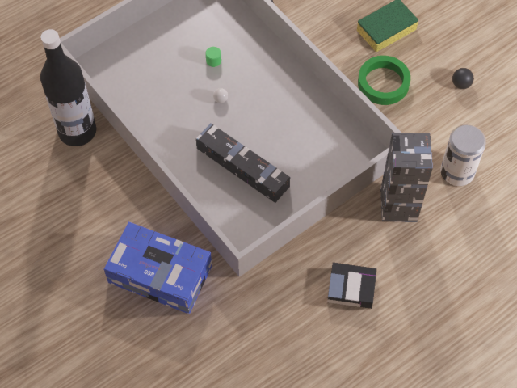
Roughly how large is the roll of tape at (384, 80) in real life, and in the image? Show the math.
True span ≈ 10.3 cm
Edges: (358, 80), (409, 80)
Apparent span = 409 − 358 = 51 px
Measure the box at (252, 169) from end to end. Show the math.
True span ≈ 19.7 cm
Edges: (200, 134), (284, 191)
Apparent span = √((284 − 200)² + (191 − 134)²) = 102 px
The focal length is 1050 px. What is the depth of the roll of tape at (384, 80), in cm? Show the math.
Distance from the camera = focal length × true span / apparent span = 1050 × 10.3 / 51 = 212.1 cm
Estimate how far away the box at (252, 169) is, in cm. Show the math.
Distance from the camera = focal length × true span / apparent span = 1050 × 19.7 / 102 = 202.8 cm
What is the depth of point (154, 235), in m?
1.878
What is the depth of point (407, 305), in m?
1.878
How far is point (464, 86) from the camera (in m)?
2.073
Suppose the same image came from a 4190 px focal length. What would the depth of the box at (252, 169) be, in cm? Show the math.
Distance from the camera = focal length × true span / apparent span = 4190 × 19.7 / 102 = 809.2 cm
